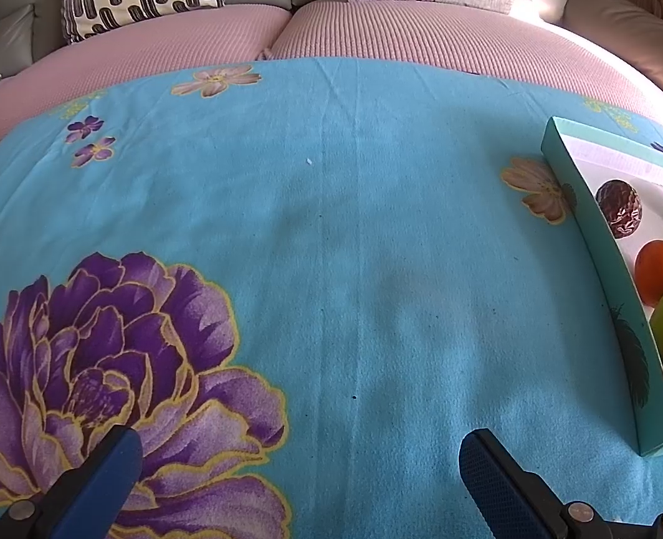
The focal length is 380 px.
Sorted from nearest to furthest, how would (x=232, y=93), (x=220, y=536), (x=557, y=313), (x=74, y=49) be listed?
(x=220, y=536) → (x=557, y=313) → (x=232, y=93) → (x=74, y=49)

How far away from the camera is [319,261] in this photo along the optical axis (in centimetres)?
18.4

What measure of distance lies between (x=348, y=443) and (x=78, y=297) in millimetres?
152

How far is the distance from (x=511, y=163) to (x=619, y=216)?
90mm

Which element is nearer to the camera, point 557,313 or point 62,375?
point 62,375

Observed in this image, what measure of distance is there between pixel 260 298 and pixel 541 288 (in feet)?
0.457

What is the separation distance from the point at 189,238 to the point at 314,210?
7.0 centimetres

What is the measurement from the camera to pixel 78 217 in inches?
8.33

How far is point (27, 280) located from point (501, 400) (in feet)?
0.844

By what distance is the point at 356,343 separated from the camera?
154 millimetres

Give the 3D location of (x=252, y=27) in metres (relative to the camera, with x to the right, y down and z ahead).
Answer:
(-0.130, -0.444, 0.582)

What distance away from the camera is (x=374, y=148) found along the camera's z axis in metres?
0.251

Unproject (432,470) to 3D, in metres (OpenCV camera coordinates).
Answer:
(0.038, 0.071, 0.121)

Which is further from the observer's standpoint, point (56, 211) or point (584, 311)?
point (56, 211)

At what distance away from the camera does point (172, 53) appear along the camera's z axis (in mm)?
459

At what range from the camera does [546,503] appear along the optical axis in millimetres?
63

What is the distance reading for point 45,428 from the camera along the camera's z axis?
121 mm

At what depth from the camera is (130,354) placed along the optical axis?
14.7 cm

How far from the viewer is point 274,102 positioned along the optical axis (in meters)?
0.299

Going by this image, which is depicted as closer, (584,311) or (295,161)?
(584,311)

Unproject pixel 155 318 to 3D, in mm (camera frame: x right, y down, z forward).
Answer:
(-80, 21, 159)

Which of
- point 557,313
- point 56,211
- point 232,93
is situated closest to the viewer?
point 557,313

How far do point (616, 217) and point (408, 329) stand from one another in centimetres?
15.4
